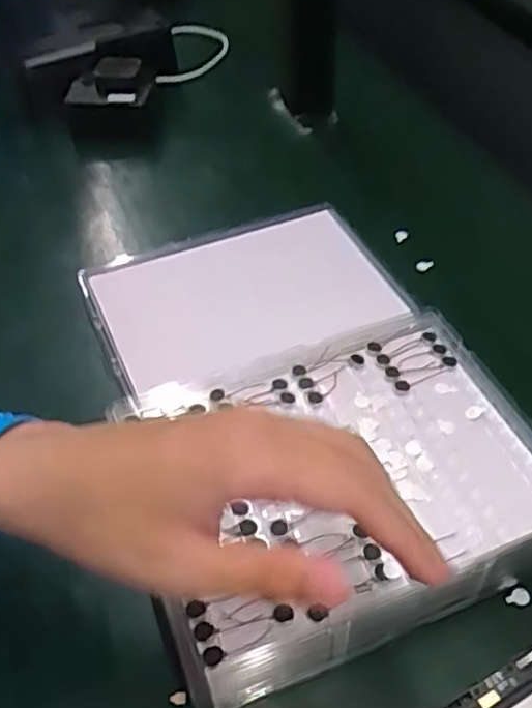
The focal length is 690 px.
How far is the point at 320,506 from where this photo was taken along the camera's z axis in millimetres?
238

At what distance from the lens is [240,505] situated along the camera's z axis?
0.286 metres

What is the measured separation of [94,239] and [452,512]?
391 mm

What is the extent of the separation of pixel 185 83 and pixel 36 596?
53.8 cm

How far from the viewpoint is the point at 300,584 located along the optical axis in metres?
0.224

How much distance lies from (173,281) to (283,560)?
39.7 centimetres

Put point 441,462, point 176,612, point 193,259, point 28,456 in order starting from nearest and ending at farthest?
point 28,456
point 176,612
point 441,462
point 193,259

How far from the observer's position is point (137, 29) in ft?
2.517

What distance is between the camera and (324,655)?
310 mm

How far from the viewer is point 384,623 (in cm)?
31.6

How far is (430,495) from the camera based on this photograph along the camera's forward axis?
1.154ft

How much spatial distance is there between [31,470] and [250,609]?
119 millimetres

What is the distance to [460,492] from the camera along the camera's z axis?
1.154 ft

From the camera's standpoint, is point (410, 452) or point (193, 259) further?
point (193, 259)

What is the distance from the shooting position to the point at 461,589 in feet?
1.053

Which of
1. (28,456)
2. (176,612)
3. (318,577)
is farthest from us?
(176,612)

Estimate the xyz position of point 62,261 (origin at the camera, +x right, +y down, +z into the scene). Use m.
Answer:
(-0.165, -0.075, 0.580)

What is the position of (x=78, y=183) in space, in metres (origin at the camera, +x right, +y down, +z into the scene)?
(-0.195, -0.176, 0.746)

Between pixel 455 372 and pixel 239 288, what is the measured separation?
0.265m

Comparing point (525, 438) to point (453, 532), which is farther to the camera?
point (525, 438)

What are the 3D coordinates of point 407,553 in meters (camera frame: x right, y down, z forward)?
(0.051, 0.072, 0.239)

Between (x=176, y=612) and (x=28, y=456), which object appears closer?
(x=28, y=456)

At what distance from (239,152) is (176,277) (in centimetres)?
17.2
